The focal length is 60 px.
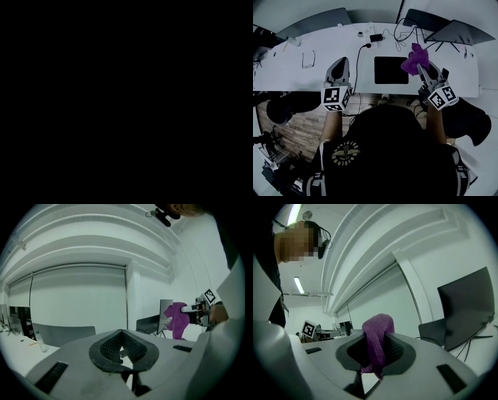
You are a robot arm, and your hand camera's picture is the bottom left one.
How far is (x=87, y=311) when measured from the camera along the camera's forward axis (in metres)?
0.674

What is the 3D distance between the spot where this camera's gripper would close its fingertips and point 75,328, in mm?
527

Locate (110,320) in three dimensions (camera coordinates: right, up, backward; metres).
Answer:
(-0.147, -0.272, -0.767)

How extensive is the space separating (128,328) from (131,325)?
0.113 metres

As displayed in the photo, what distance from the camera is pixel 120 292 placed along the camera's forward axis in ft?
2.743

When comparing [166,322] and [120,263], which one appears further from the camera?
[120,263]

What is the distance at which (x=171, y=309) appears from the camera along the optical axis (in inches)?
9.18

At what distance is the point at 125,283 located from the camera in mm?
867

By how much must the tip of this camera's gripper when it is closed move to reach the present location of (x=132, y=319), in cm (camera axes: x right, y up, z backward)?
(13.1, -19.4, -63.3)

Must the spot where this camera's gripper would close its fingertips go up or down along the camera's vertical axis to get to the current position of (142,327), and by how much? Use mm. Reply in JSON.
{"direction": "down", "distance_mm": 259}

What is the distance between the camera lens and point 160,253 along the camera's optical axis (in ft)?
2.600

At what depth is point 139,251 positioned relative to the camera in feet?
2.383

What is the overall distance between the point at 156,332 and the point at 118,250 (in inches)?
42.88

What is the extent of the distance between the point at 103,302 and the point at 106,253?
24.42 inches

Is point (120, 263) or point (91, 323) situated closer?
point (91, 323)

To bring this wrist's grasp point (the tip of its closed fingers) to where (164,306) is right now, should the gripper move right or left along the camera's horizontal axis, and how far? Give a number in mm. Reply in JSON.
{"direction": "right", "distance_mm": 454}

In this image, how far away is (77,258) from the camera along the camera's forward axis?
1.766 ft

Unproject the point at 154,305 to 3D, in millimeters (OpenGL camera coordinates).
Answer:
(496, -59, -795)

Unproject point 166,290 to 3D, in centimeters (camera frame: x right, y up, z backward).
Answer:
(86.9, 21.4, -94.2)

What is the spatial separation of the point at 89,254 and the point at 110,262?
312 mm

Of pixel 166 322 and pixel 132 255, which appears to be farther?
pixel 132 255

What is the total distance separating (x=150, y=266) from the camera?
824 mm

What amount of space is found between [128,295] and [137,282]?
0.760 feet

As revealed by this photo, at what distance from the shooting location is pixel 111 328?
0.764 meters

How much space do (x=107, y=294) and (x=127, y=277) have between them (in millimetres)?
391
